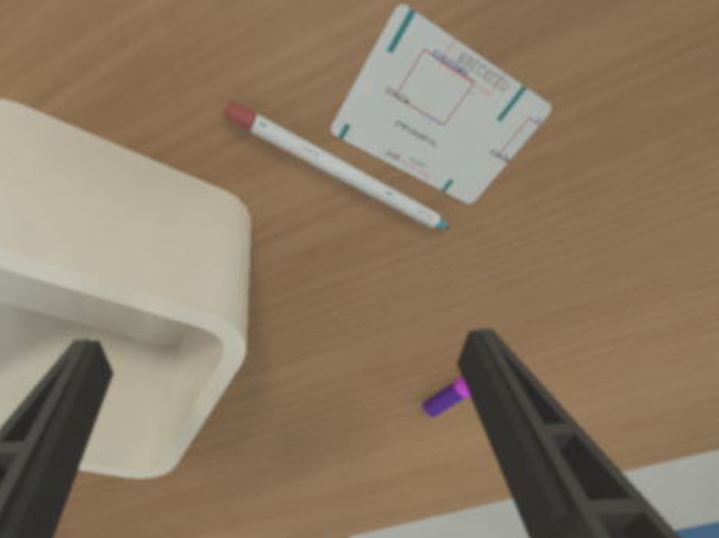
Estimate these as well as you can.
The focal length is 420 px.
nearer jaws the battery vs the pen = The pen
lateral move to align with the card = 69mm to the right
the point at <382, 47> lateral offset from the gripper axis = 41mm to the right
